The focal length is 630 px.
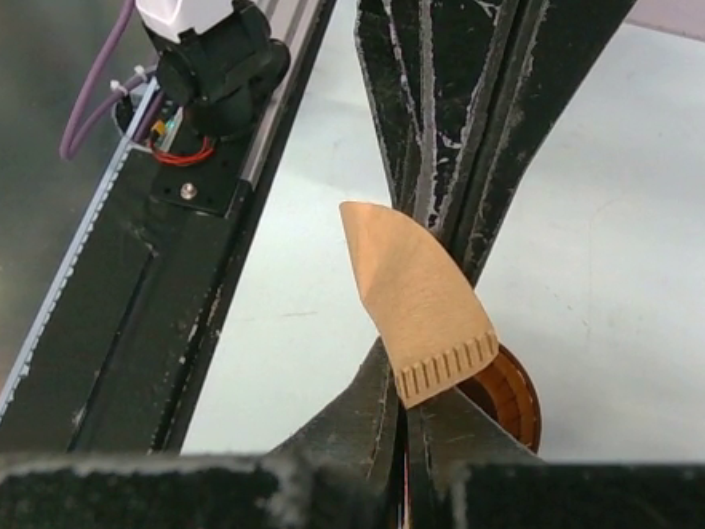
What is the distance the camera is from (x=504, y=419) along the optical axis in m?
0.36

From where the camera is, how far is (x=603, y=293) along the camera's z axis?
0.55m

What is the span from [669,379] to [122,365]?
1.500ft

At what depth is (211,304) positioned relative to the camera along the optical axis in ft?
1.78

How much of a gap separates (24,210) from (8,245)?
35 millimetres

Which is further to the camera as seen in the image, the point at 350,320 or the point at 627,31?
the point at 627,31

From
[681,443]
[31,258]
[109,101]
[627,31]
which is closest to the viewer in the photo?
[681,443]

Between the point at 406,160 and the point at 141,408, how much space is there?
43.5cm

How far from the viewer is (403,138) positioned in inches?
5.32

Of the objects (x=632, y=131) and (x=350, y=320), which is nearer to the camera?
(x=350, y=320)

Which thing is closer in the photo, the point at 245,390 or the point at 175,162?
the point at 245,390

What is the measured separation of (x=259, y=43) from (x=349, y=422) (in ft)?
1.56

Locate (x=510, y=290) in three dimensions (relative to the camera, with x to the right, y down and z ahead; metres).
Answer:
(0.141, 0.023, 0.546)

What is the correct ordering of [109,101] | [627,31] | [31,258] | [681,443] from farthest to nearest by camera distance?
1. [627,31]
2. [109,101]
3. [31,258]
4. [681,443]

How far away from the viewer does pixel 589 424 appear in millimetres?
497

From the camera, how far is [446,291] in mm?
105

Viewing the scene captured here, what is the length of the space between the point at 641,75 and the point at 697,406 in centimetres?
35.5

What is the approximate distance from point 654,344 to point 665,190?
0.532 feet

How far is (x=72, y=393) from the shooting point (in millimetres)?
507

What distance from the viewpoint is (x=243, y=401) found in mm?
509

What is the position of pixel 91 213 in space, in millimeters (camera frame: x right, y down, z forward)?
(-230, -45, 575)

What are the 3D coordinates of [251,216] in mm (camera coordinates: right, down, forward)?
(-90, -43, 580)

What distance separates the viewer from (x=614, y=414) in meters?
0.50
